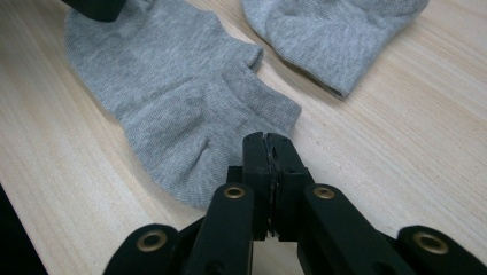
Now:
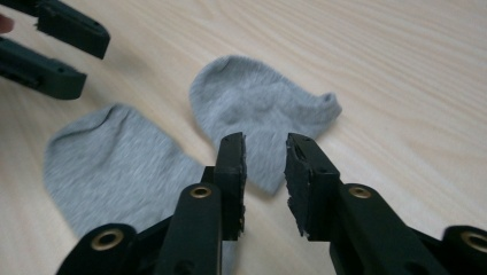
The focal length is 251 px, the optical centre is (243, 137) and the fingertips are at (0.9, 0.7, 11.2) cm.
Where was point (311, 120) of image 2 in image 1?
[393, 11]
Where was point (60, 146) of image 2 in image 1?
[83, 19]
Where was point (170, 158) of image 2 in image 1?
[214, 36]
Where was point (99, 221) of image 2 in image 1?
[132, 97]
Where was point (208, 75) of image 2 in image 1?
out of view
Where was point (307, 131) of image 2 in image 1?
[386, 25]
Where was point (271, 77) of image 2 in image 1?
out of view
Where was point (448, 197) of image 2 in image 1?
out of view
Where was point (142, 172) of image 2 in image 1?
[181, 49]
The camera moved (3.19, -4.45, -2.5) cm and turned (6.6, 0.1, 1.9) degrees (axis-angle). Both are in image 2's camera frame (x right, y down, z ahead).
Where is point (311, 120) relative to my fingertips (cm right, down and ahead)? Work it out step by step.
Match in image 1: (393, 11)
Lens distortion: small
With the camera's turn undone = (393, 11) rotated by (-6.6, -0.1, -1.9) degrees = (381, 41)
Shift in y = 41 - 120 = -79 px
Pixels from centre = 41 - 137 = -96 px
Depth = (focal length * move down - pixels from centre * move ahead) / shift = (251 * (-4.45) - (-96) * (-2.5)) / (-79) = (-1116.95 - 240) / (-79) = -1356.95 / (-79) = 17.2 cm
Right of the camera = (x - centre x) * depth / focal length = (311 - 243) * 17.2 / 251 = 4.7 cm
Down from the camera = (y - centre y) * depth / focal length = (120 - 137) * 17.2 / 251 = -1.2 cm
From the fingertips = (right, down, depth) - fingertips = (4.7, -1.2, 17.2) - (0.9, 0.7, 11.2) = (3.8, -1.9, 6.0) cm
Would the fingertips close on that exact spot? no
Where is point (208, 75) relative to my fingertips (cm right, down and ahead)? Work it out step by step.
Match in image 1: out of view, so can't triangulate
Depth ~ 17.8 cm
Right of the camera = (x - centre x) * depth / focal length = (208 - 243) * 17.8 / 251 = -2.5 cm
Down from the camera = (y - centre y) * depth / focal length = (75 - 137) * 17.8 / 251 = -4.4 cm
From the fingertips = (right, down, depth) - fingertips = (-2.5, -4.4, 17.8) - (0.9, 0.7, 11.2) = (-3.4, -5.1, 6.6) cm
Would the fingertips close on that exact spot? no
